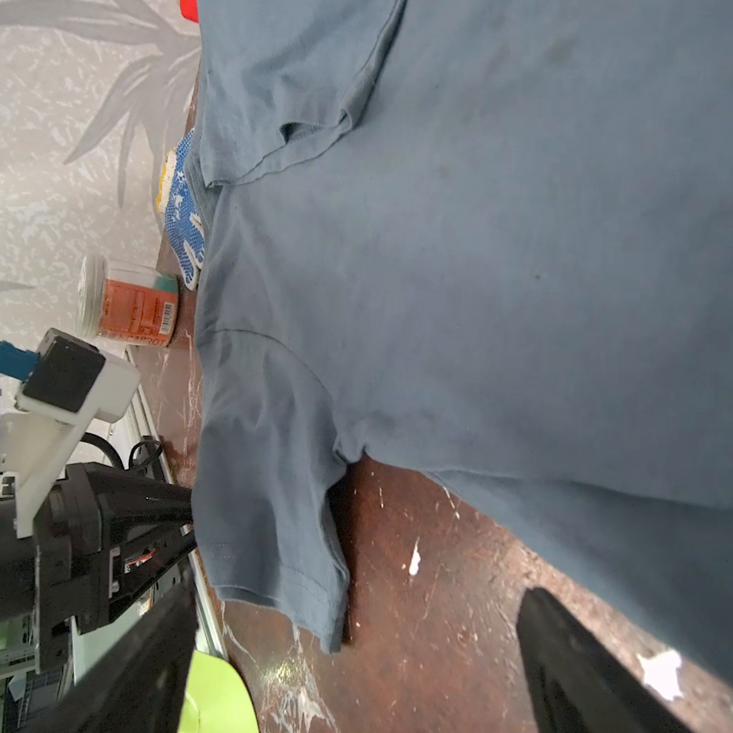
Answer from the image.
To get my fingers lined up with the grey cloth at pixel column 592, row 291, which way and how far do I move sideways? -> right: 7.3 cm
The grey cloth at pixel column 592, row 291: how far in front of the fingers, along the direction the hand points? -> 5.7 cm
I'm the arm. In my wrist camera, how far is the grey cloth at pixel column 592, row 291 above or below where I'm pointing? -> up: 5.1 cm
